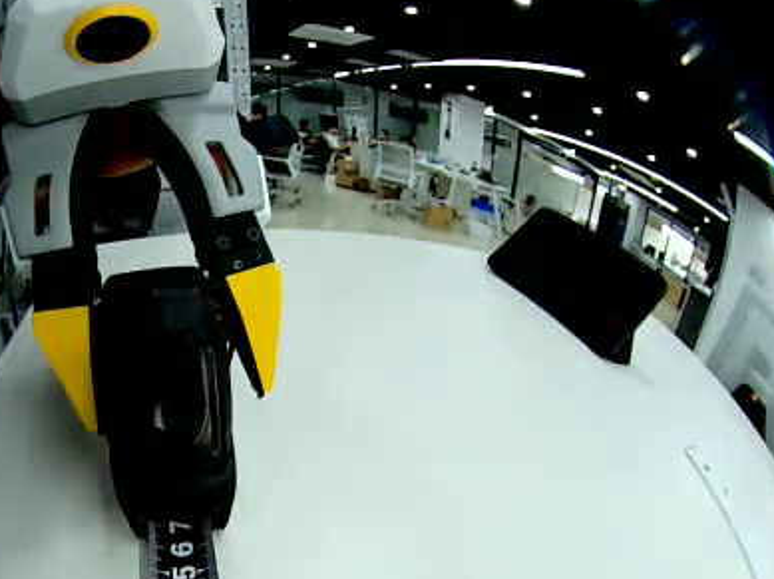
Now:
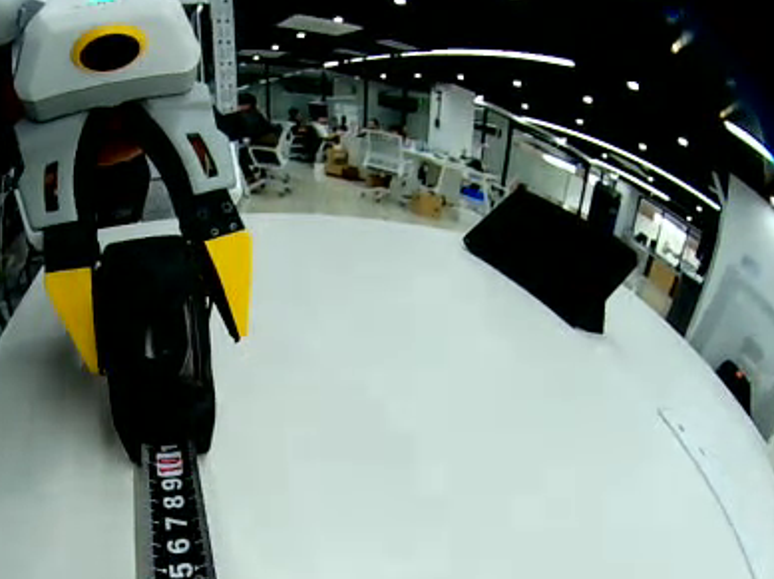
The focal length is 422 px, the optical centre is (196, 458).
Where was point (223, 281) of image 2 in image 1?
[248, 326]
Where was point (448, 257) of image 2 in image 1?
[474, 281]
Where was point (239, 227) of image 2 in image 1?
[267, 259]
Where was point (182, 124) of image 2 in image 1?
[200, 130]
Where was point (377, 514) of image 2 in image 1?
out of view
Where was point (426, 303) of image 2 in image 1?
[456, 333]
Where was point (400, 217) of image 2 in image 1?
[411, 230]
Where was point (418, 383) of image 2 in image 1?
[454, 431]
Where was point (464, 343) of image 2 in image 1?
[498, 381]
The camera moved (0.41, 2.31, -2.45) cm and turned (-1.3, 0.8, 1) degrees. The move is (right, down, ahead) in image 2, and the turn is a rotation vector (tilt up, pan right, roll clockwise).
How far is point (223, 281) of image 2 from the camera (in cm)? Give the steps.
In image 1: (248, 326)
Lens distortion: too large to triangulate
Depth ≈ 17.4 cm
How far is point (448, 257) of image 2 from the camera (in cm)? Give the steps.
In image 1: (474, 281)
Lens distortion: too large to triangulate
Depth ≈ 39.7 cm
